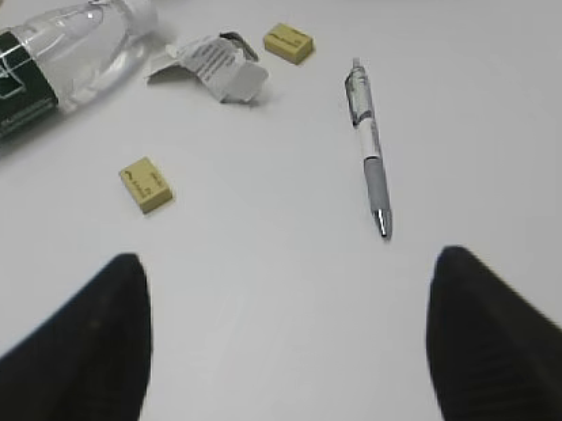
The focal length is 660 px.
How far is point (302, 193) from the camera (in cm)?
41.5
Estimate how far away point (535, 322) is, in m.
0.09
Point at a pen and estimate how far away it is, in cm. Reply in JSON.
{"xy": [359, 95], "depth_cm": 45.0}
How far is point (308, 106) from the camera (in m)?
0.46
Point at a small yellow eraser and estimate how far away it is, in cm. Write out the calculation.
Position in the image: (145, 181)
Endpoints: (131, 193), (161, 175)
Size in the image = √((161 - 131)² + (193 - 175)²) = 35 px
True size ≈ 2.2 cm
Distance from the camera = focal length · true size / size in the image = 660 · 2.2 / 35 = 41.5 cm
